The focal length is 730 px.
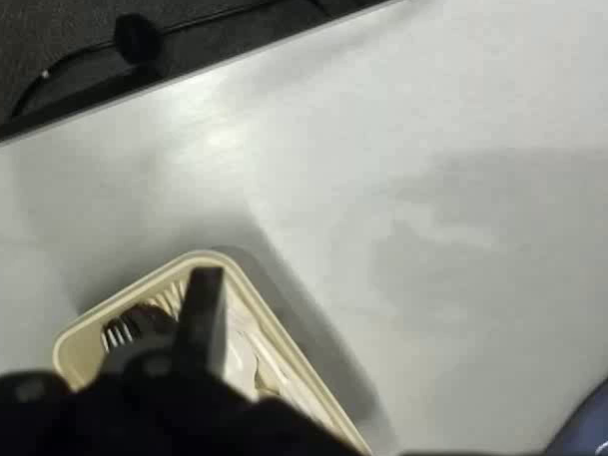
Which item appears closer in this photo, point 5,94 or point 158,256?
point 158,256

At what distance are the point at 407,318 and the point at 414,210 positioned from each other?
83mm

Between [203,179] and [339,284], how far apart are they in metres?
0.123

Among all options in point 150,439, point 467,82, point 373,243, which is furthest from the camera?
point 373,243

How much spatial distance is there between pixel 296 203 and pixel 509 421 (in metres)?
0.233

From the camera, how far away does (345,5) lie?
121.6cm

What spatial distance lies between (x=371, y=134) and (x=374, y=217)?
2.31 inches

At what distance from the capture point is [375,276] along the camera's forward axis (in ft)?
1.719

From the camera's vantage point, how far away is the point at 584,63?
0.465 m

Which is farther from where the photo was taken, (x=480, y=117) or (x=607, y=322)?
(x=607, y=322)

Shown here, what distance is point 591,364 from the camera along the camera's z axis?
0.539m

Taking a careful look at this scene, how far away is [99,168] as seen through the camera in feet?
1.666

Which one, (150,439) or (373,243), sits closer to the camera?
(150,439)

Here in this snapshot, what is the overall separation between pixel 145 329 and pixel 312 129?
0.189 metres

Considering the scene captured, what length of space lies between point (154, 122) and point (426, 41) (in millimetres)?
188

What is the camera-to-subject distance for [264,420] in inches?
3.76

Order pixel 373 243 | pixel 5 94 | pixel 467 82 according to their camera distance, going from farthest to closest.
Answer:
pixel 5 94
pixel 373 243
pixel 467 82

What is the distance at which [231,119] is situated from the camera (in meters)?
0.490

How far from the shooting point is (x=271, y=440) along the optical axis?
92 millimetres

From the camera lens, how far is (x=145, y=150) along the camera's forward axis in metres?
0.501

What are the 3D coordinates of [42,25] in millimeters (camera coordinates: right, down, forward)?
(-454, -352, 1242)

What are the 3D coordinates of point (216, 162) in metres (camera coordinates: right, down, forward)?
(-0.061, -0.046, 0.501)

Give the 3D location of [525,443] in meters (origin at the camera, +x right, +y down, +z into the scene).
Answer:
(0.167, 0.163, 0.567)
